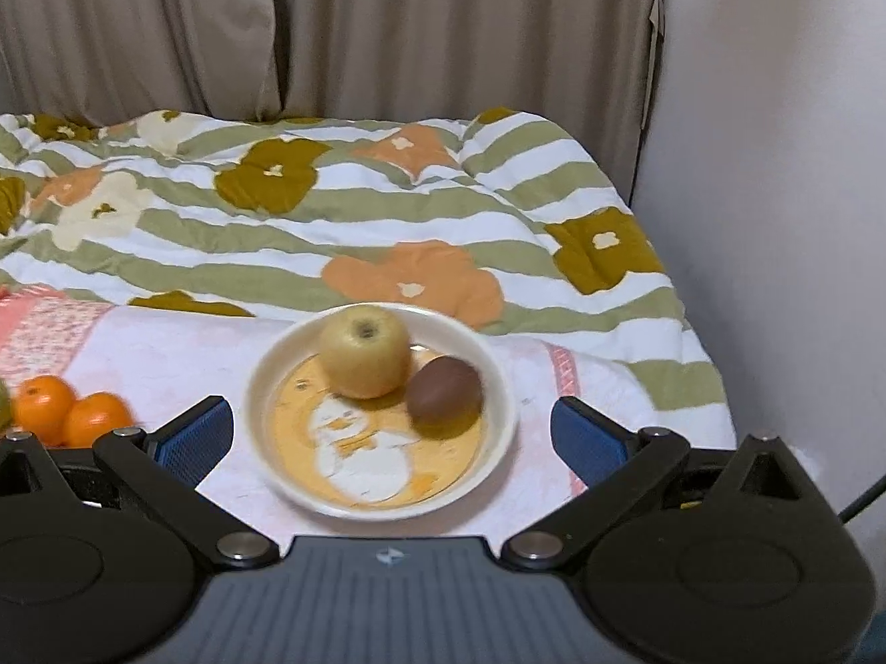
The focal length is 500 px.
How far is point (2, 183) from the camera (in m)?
1.011
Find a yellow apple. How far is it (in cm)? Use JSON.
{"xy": [364, 346], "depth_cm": 35.8}
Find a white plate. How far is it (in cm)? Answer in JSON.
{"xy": [430, 328], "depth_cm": 42.3}
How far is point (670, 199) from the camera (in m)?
1.136
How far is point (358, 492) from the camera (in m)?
0.322
